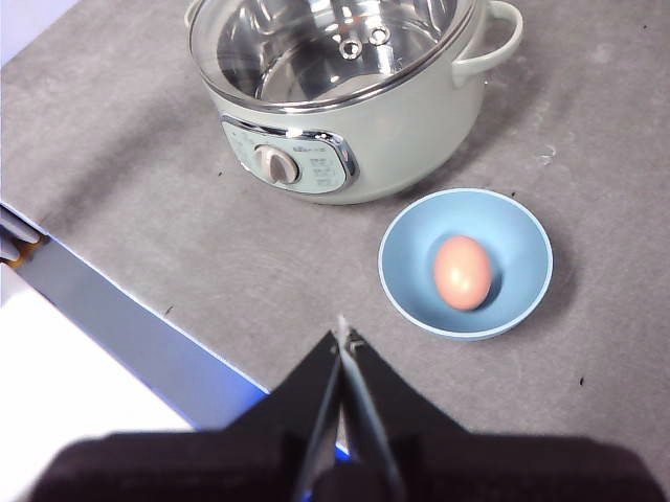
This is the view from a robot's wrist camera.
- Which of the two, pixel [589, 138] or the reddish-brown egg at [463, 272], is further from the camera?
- Looks like pixel [589, 138].
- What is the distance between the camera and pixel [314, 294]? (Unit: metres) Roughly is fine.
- Maybe 0.41 m.
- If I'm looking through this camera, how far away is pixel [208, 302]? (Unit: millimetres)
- Approximately 434 mm.
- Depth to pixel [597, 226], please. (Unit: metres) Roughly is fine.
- Close to 0.39 m.
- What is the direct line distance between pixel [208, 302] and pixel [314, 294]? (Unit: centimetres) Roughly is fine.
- Somewhere around 10 cm.
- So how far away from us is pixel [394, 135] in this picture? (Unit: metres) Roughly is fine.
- It's roughly 0.36 m from the lens.
